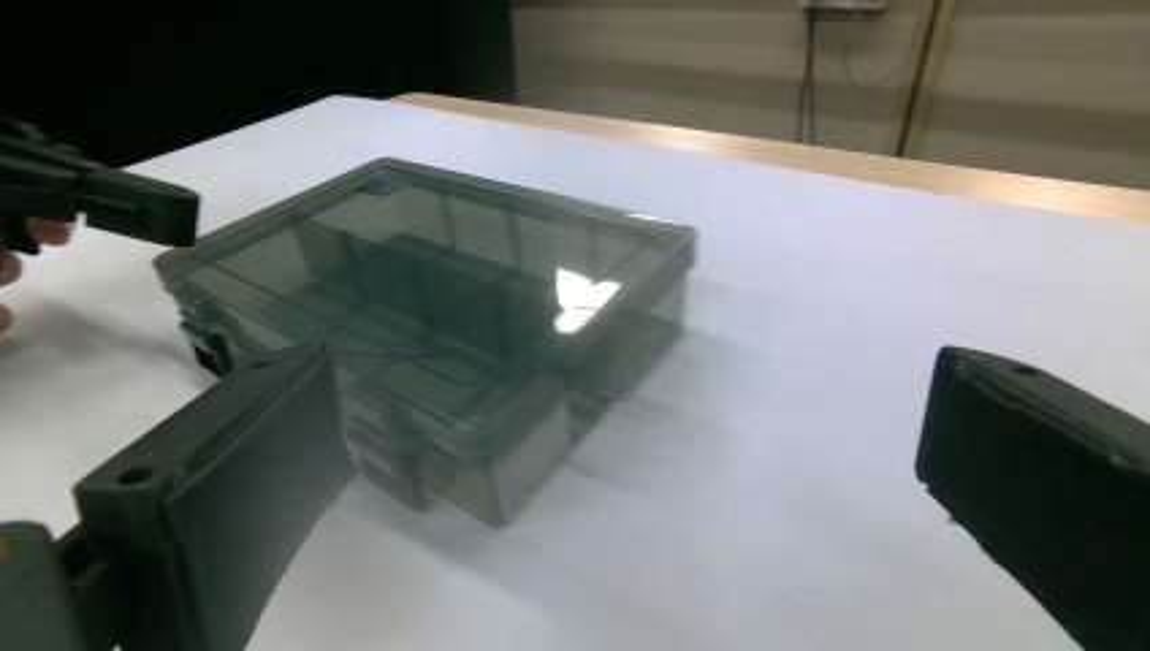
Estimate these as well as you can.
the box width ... 21cm.
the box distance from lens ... 23cm.
